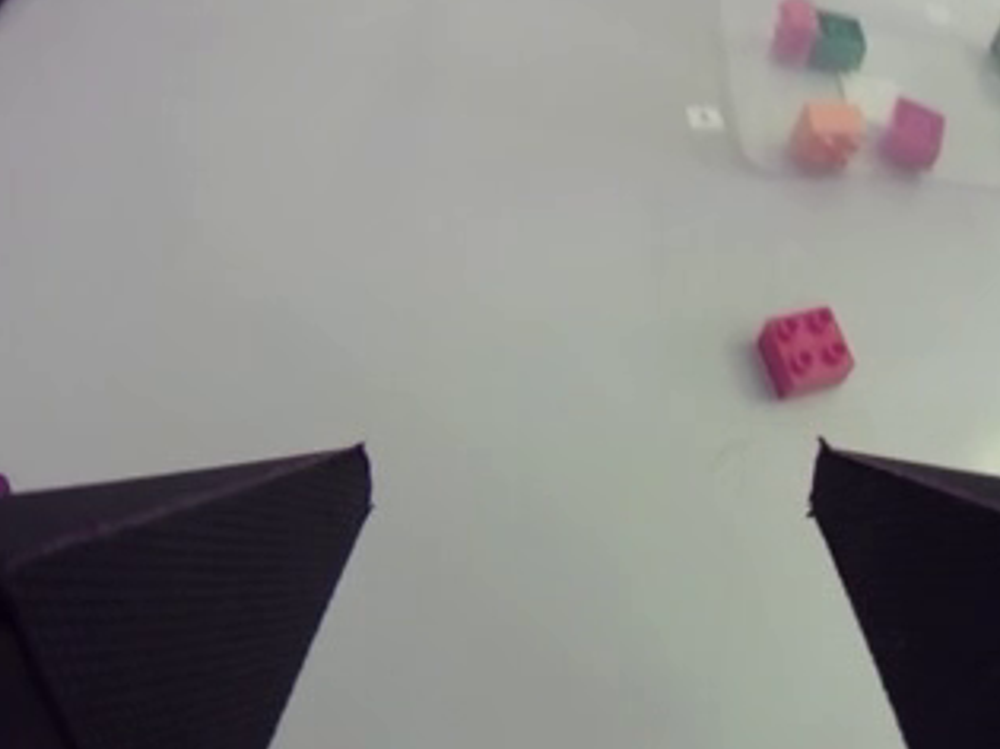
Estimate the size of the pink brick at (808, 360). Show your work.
Physical span ≈ 3.3 cm
Edges: (793, 315), (817, 387)
Span in the image = √((817 − 793)² + (387 − 315)²) = 76 px
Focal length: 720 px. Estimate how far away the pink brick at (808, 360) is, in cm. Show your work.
Distance = focal length × physical span ÷ span in the image = 720 × 3.3 ÷ 76 = 31.3 cm
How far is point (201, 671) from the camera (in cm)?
6.5
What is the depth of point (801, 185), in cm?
36.7
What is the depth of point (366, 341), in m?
0.31
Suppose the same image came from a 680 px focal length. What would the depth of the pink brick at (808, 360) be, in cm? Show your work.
Distance = focal length × physical span ÷ span in the image = 680 × 3.3 ÷ 76 = 29.5 cm
